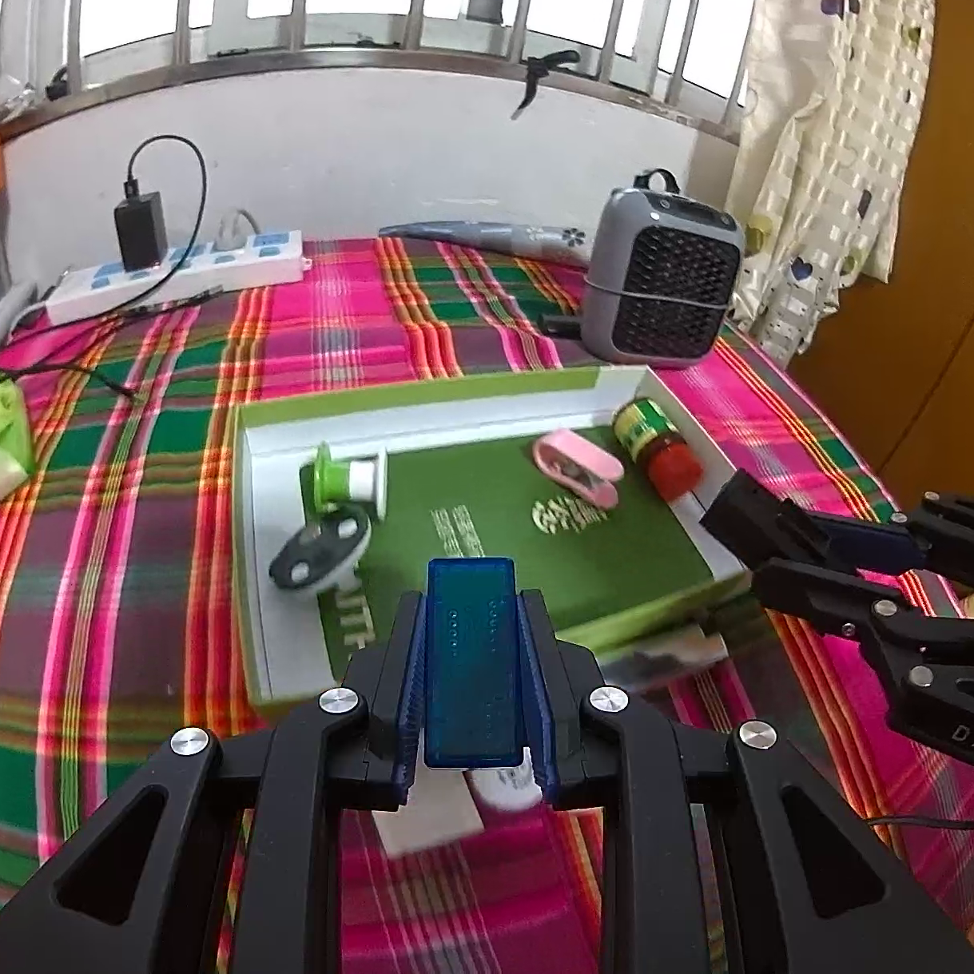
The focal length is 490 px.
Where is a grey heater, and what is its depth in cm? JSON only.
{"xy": [660, 280], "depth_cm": 29.5}
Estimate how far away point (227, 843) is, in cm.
5.7
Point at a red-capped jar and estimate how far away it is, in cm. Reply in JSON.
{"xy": [656, 443], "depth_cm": 24.7}
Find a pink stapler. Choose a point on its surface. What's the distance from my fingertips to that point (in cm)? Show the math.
Where the fingertips would meet: at (465, 607), depth ≈ 13.1 cm
Pink stapler: at (576, 467), depth ≈ 24.8 cm
Ahead = object depth - fingertip depth = 24.8 - 13.1 = 11.7 cm
Right of the fingertips ≈ 5.7 cm
Down from the fingertips ≈ -4.0 cm
Straight-line distance = sqrt(ahead^2 + right^2 + down^2) = sqrt(11.7^2 + 5.7^2 + (-4.0)^2) = 13.6 cm
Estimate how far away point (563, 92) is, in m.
0.503
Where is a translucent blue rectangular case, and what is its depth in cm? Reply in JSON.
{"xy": [472, 655], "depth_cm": 10.7}
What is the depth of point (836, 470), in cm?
30.9
